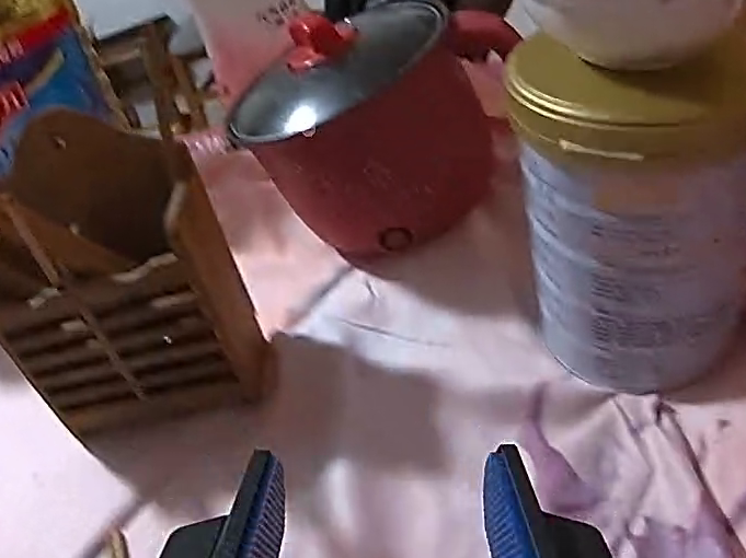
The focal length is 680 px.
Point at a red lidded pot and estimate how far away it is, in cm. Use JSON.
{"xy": [381, 143], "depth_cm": 40.3}
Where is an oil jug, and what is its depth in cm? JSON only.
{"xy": [10, 67], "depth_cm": 49.5}
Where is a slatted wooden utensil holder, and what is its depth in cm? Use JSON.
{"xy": [119, 298], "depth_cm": 35.0}
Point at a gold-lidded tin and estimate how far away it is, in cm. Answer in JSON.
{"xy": [633, 253], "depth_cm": 29.4}
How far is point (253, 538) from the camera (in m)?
0.098
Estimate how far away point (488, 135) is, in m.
0.464
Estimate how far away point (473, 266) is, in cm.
45.2
